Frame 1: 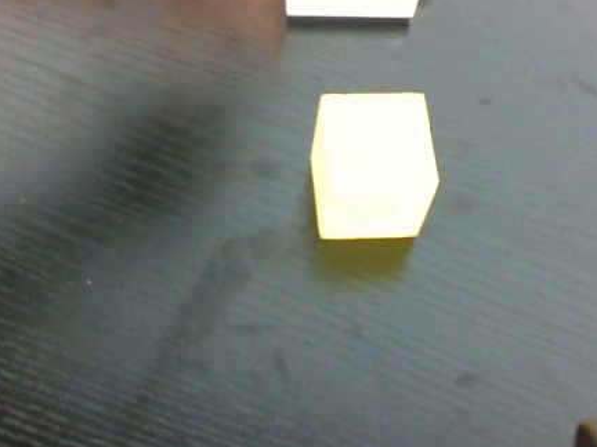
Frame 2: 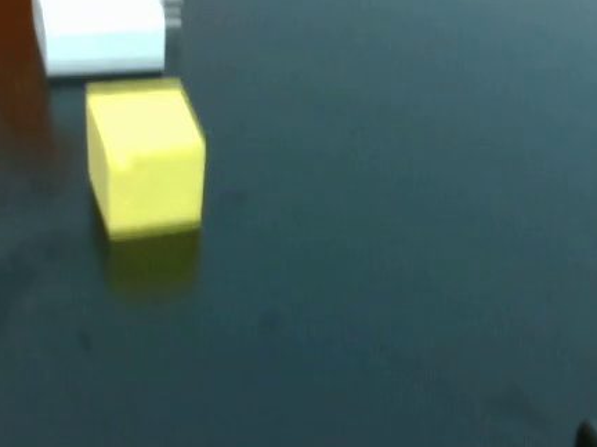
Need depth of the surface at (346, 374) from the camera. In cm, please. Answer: About 28.5 cm
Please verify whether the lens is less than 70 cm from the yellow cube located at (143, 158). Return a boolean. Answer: True
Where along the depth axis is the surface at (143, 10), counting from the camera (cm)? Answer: About 39.7 cm
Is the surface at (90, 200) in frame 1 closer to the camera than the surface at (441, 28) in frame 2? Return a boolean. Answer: True
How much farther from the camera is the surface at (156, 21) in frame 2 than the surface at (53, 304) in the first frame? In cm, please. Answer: 11.6 cm
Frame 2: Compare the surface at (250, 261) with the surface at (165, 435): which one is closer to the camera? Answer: The surface at (165, 435)
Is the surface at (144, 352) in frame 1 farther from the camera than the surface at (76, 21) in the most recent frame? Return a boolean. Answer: False
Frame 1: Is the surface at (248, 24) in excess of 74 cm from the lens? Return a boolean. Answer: False
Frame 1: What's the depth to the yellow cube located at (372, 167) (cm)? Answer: About 27.4 cm
